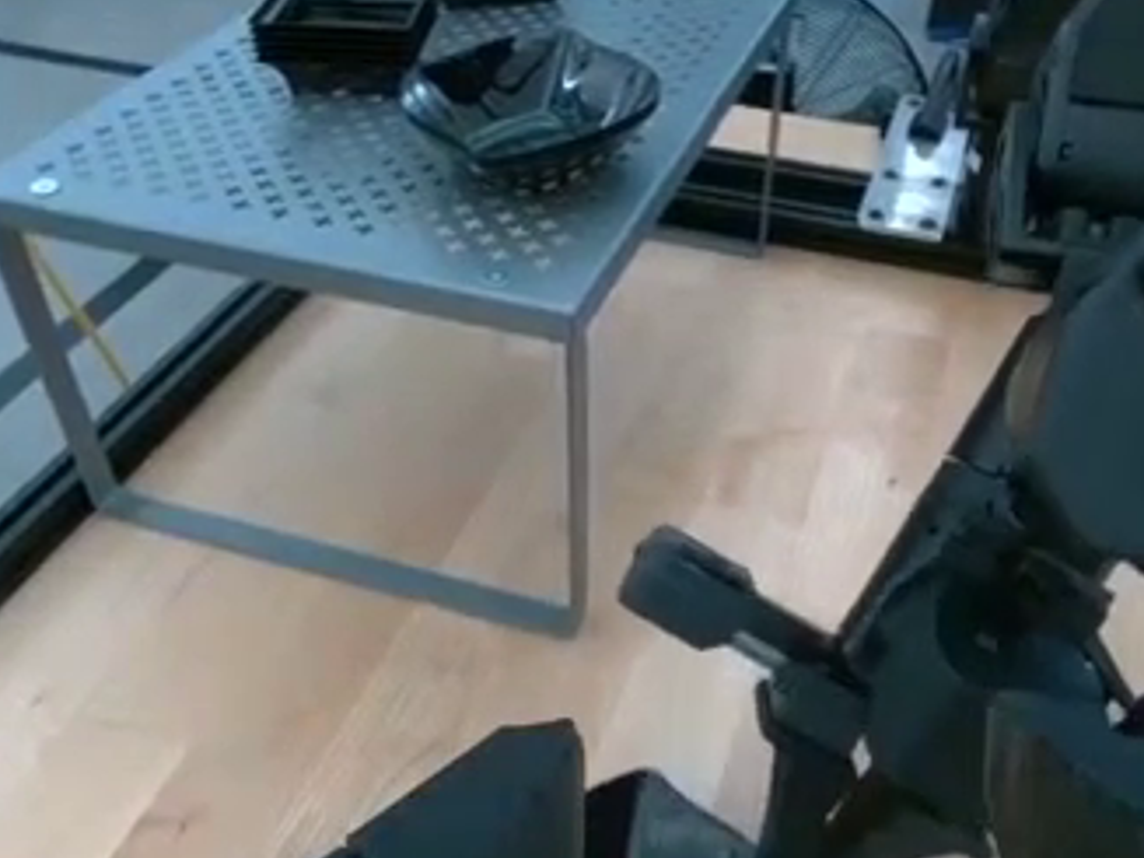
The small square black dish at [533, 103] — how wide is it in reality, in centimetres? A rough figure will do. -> 6 centimetres
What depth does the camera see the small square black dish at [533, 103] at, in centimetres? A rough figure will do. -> 39 centimetres
